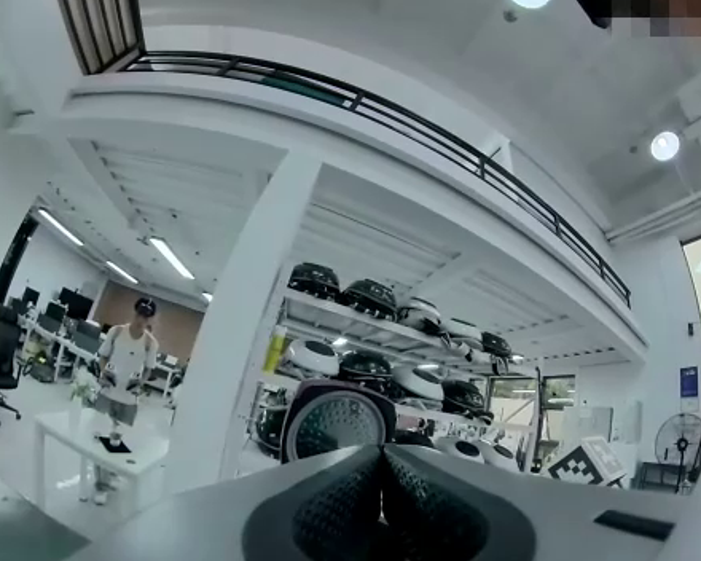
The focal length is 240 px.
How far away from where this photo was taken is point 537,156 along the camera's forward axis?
10.195 ft

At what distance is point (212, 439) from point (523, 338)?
13.738 ft

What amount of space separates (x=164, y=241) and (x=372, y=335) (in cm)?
278.4

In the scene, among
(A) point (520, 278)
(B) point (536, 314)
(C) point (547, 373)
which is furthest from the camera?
(C) point (547, 373)

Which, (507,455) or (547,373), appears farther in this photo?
(547,373)

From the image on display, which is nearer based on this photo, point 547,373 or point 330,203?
point 330,203

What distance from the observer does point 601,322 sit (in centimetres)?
188.1

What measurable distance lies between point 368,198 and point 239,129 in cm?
92.4

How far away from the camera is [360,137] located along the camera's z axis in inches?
60.11

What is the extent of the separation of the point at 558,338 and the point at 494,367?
3176 mm

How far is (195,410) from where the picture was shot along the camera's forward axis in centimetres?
83.2

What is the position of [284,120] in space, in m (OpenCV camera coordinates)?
(-0.438, -1.052, 1.488)

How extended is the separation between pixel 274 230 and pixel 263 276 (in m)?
0.25

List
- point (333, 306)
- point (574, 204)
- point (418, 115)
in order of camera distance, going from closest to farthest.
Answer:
point (333, 306), point (418, 115), point (574, 204)

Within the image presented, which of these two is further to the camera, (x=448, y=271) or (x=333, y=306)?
(x=448, y=271)

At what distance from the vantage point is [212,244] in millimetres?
3369

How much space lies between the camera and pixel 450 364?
6.374 ft

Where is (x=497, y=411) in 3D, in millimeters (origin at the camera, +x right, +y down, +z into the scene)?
(3676, 3182, 4757)

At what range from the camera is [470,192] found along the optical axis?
1.63 meters

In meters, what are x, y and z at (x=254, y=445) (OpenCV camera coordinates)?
(-0.561, 0.883, 1.106)

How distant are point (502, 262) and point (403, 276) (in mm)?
1305

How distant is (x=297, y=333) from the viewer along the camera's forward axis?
1.77 meters

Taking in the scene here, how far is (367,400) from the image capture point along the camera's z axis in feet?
1.66
